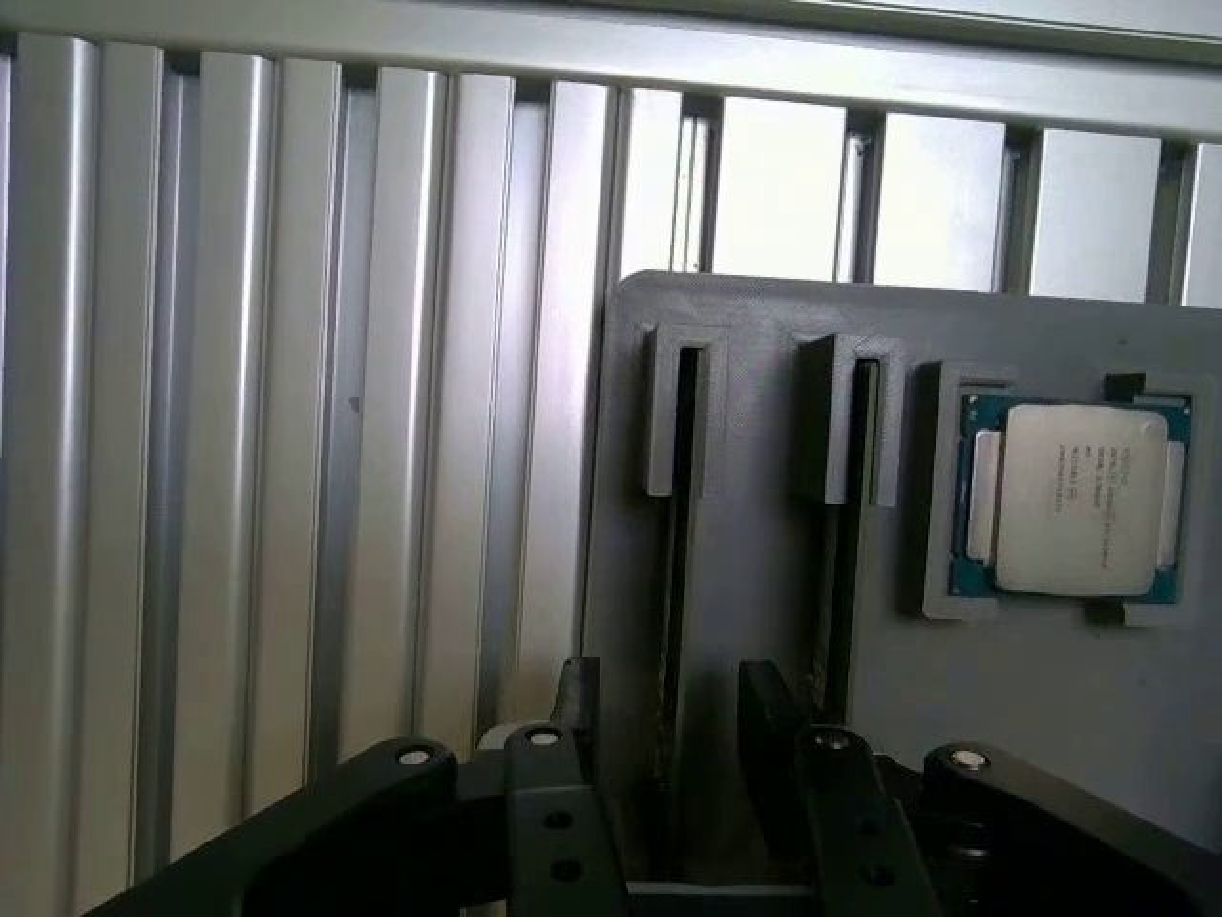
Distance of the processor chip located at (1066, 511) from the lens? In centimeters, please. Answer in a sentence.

The distance between the lens and the processor chip located at (1066, 511) is 16.5 centimeters.

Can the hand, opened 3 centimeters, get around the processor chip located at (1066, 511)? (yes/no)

No.

